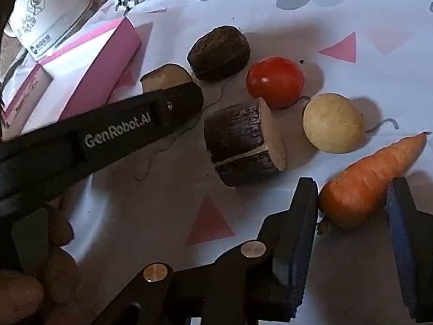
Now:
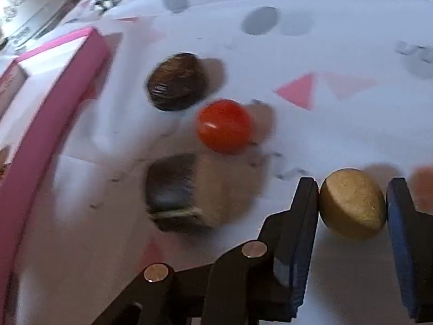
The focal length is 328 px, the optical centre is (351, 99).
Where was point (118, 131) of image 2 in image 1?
hidden
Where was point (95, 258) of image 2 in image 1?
[141, 229]
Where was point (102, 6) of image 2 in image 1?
[126, 6]
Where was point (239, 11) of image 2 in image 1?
out of view
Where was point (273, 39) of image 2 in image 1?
[309, 10]
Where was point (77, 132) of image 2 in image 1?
hidden
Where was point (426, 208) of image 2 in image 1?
out of view
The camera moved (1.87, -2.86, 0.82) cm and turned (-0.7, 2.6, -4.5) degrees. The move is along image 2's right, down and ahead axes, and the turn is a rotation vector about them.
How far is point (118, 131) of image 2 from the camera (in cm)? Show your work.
Same point in image 1: hidden, so can't triangulate
Estimated depth ≈ 17.6 cm
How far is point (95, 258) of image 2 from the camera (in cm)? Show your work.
Same point in image 1: (141, 229)
Lens distortion: too large to triangulate
Estimated depth ≈ 11.6 cm
